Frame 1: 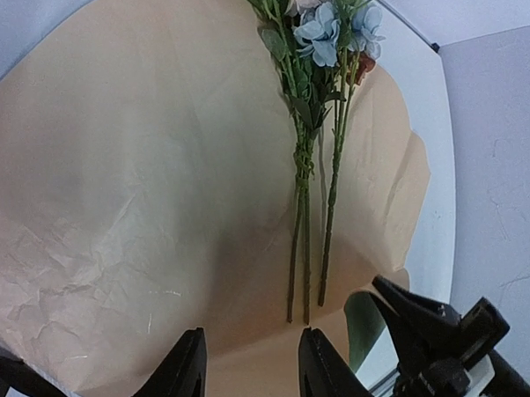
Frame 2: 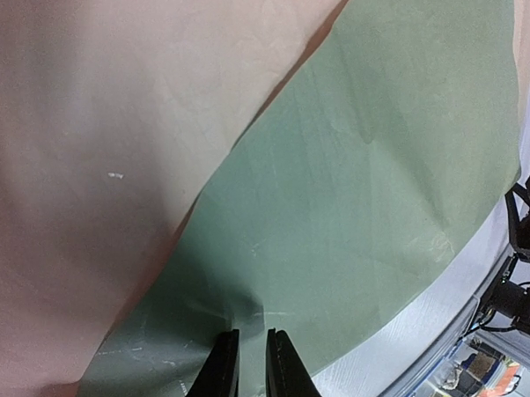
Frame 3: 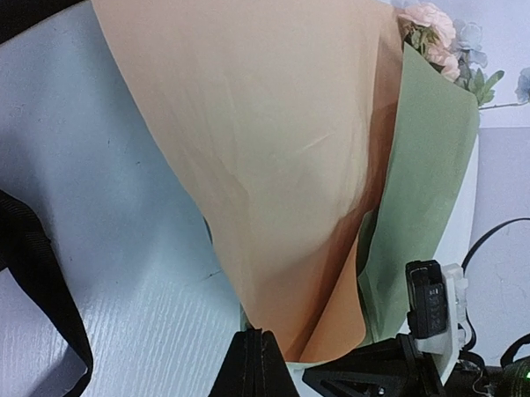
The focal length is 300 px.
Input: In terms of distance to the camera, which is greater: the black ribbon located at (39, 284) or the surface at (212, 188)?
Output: surface at (212, 188)
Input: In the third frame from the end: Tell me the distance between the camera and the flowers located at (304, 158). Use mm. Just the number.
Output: 309
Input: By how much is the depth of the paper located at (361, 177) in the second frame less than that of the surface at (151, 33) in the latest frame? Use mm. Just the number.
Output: 29
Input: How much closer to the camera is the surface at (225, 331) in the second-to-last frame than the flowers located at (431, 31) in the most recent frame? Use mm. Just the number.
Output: 207
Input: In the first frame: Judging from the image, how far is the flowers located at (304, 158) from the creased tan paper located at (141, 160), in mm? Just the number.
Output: 165
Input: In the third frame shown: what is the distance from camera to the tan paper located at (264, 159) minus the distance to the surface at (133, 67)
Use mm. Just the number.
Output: 55
